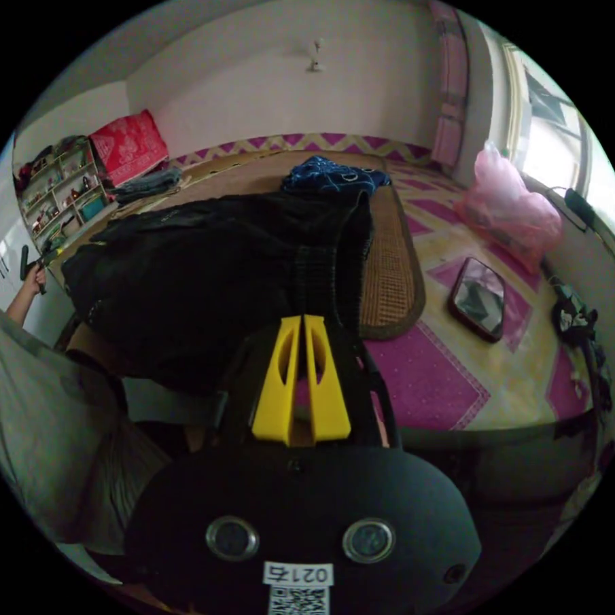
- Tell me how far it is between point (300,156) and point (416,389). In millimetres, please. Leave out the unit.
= 1710
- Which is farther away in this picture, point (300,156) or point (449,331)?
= point (300,156)
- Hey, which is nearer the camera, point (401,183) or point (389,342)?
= point (389,342)
